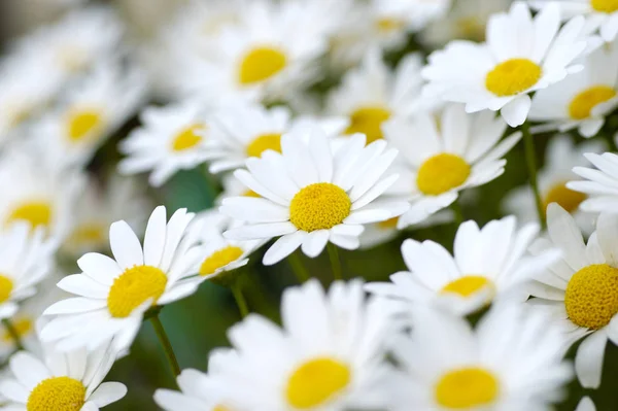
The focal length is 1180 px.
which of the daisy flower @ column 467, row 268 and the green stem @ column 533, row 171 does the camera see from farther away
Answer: green stem
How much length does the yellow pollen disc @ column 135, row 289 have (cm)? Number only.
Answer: 1.4
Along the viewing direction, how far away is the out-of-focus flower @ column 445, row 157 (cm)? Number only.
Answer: 28.6
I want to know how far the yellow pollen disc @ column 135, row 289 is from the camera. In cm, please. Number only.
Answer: 25.3
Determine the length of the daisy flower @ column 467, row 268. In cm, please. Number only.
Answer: 3.9
